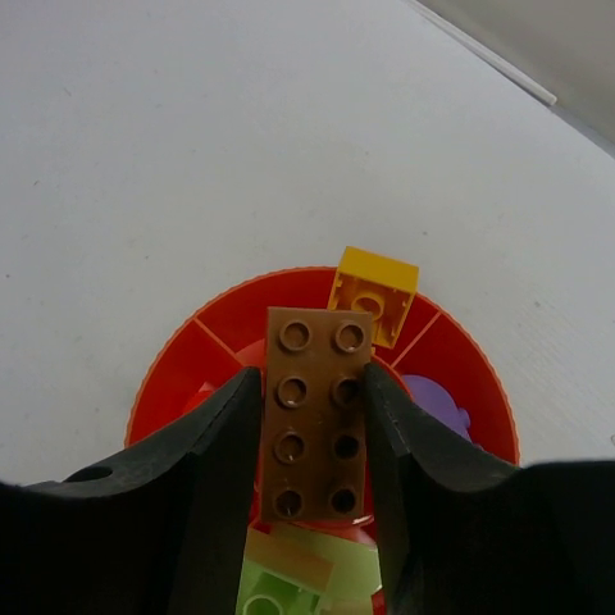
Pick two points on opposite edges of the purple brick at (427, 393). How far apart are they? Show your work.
Physical size ≈ 3.3 cm
Opposite edges: (403, 375), (469, 425)
Apparent size = √((469 − 403)² + (425 − 375)²) = 83 px
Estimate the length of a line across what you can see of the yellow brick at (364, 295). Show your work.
Physical size ≈ 3.1 cm
Opposite edges: (334, 285), (409, 310)
Apparent size = √((409 − 334)² + (310 − 285)²) = 79 px
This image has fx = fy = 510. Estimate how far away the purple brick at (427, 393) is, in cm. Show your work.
Depth = focal length × physical size ÷ apparent size = 510 × 3.3 ÷ 83 = 20.3 cm
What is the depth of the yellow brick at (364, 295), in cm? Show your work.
Depth = focal length × physical size ÷ apparent size = 510 × 3.1 ÷ 79 = 20.0 cm
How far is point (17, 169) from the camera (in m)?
0.339
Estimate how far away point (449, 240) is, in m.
0.342
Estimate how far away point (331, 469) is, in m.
0.140
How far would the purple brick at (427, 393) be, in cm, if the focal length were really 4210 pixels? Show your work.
Depth = focal length × physical size ÷ apparent size = 4210 × 3.3 ÷ 83 = 167.4 cm
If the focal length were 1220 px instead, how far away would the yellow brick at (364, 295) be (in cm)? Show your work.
Depth = focal length × physical size ÷ apparent size = 1220 × 3.1 ÷ 79 = 47.9 cm
